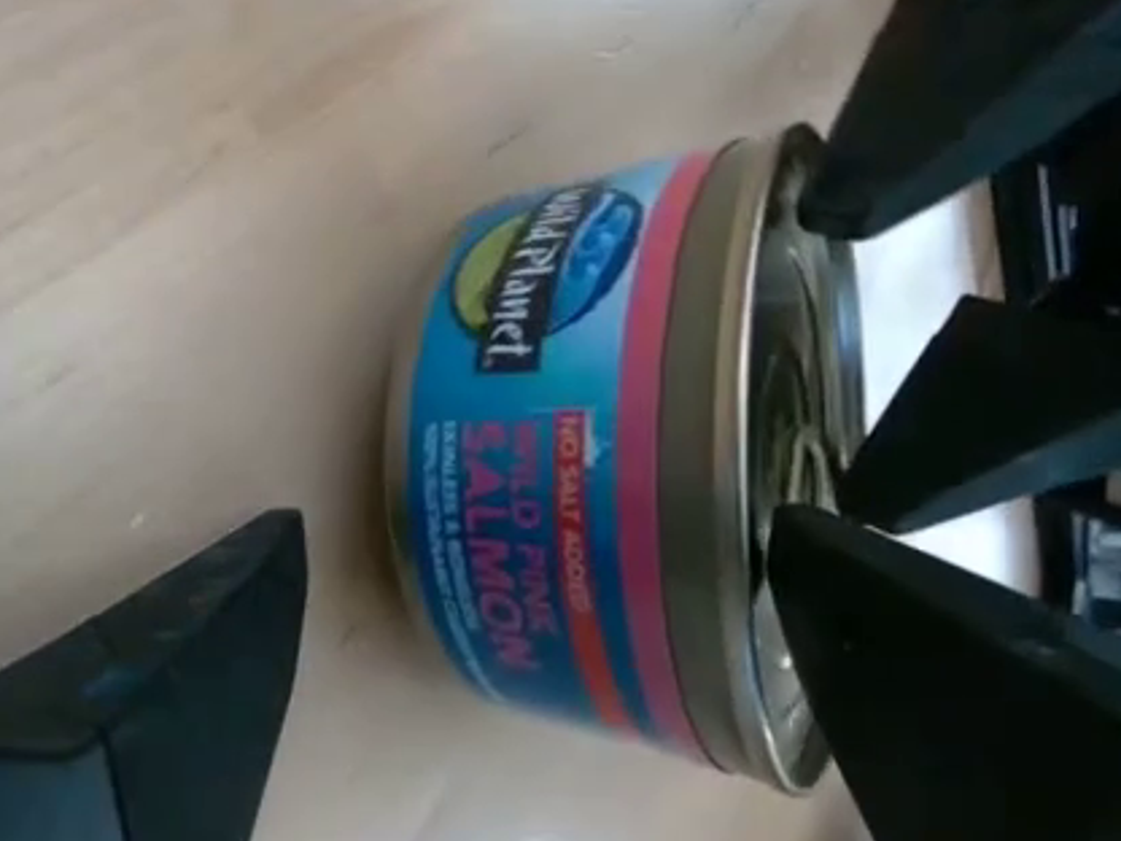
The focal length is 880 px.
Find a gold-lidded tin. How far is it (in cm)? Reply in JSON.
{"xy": [626, 381], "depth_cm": 10.1}
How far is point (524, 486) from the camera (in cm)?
10.7
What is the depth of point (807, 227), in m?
0.127
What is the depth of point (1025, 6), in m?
0.121
